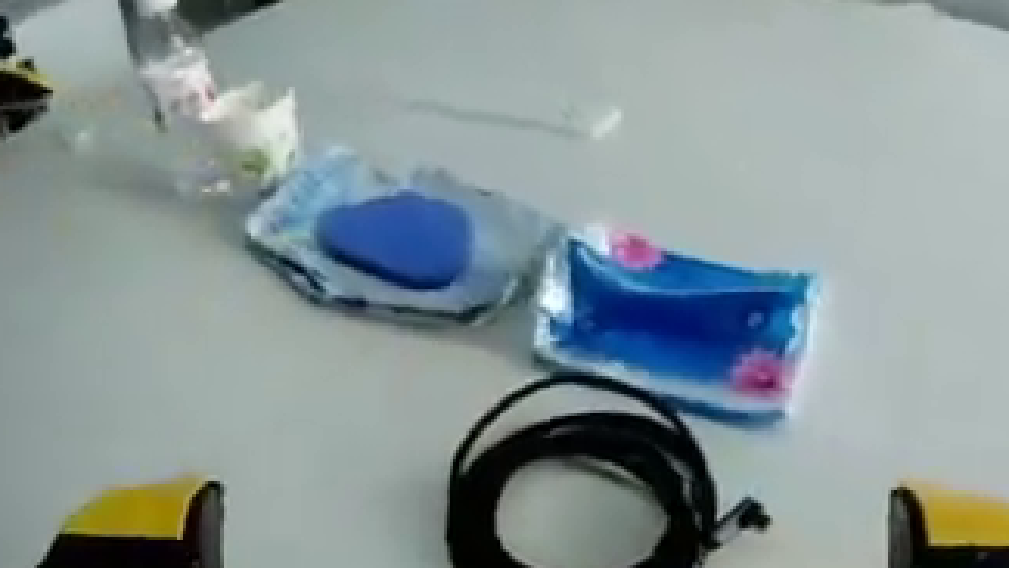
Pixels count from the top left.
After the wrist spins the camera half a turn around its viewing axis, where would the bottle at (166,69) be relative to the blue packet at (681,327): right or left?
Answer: Right.
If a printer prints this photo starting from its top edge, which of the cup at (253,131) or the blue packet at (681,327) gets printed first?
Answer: The cup.
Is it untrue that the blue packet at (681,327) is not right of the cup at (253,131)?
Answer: Yes.
